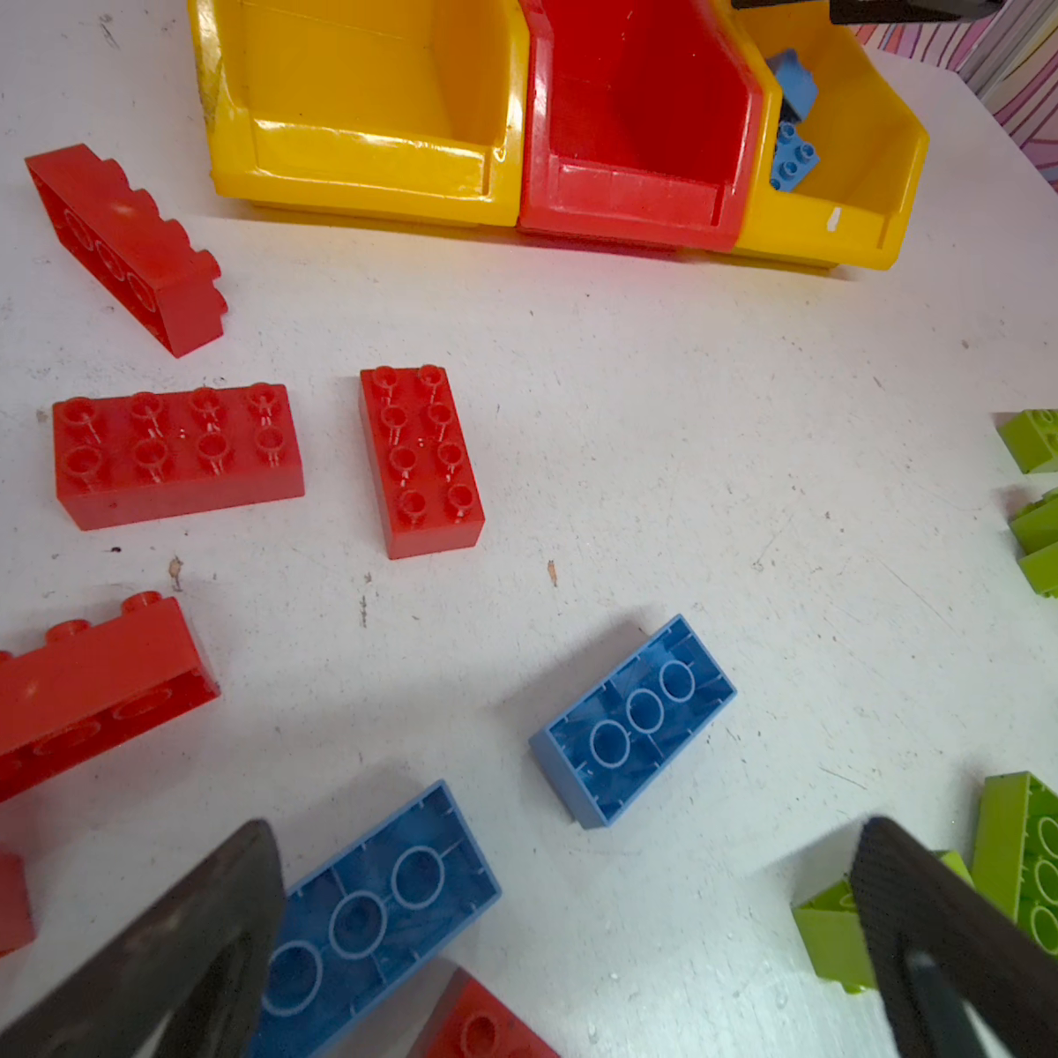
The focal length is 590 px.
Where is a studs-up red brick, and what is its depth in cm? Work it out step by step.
Pixel: (176, 453)
Edges: (169, 393), (184, 513)
Size in the image = sqrt((184 - 169)**2 + (513 - 393)**2) = 121 px
Real size ~ 3.6 cm
Distance = focal length * real size / size in the image = 590 * 3.6 / 121 = 17.6 cm
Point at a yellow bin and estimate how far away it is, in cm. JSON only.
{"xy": [364, 100], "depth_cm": 30.8}
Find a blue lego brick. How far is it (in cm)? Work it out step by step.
Pixel: (376, 912)
Edges: (309, 876), (401, 982)
Size in the image = sqrt((401 - 309)**2 + (982 - 876)**2) = 140 px
Real size ~ 3.3 cm
Distance = focal length * real size / size in the image = 590 * 3.3 / 140 = 13.9 cm
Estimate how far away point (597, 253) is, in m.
0.319
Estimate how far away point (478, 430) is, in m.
0.244
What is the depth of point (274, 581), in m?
0.192
